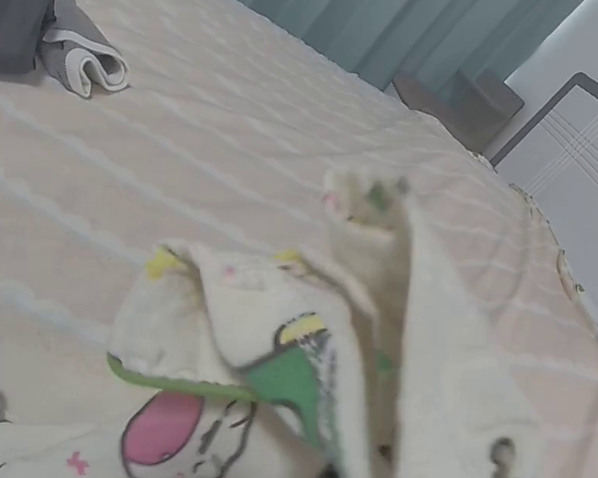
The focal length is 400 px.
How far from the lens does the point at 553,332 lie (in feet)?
1.307

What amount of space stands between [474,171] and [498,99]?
779 mm

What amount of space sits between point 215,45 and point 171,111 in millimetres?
289

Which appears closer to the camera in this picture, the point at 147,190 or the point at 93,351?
the point at 93,351

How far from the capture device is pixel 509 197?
0.735m

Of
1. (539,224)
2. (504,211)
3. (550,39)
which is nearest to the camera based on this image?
(504,211)

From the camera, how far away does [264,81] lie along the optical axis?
702 mm

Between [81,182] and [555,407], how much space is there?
50.9cm

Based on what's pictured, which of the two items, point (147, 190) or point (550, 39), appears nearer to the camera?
point (147, 190)

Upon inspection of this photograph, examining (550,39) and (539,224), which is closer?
(539,224)

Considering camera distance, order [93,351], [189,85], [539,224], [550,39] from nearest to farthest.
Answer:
1. [93,351]
2. [189,85]
3. [539,224]
4. [550,39]

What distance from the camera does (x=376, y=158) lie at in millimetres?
655

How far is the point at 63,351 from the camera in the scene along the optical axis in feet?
0.794

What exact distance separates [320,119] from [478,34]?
3.334 ft

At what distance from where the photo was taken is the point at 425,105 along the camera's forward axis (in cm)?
131.5

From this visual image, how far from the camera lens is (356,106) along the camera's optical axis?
865 millimetres

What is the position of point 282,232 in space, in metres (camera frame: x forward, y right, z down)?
(0.431, -0.018, -0.007)

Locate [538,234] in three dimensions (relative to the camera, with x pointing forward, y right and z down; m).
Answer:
(0.659, 0.448, -0.011)

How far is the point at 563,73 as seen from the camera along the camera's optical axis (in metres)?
1.064

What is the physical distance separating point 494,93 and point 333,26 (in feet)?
2.076

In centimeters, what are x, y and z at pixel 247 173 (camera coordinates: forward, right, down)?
(47.7, -6.2, -7.6)

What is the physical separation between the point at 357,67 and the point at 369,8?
222 mm

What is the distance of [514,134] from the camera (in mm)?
1168
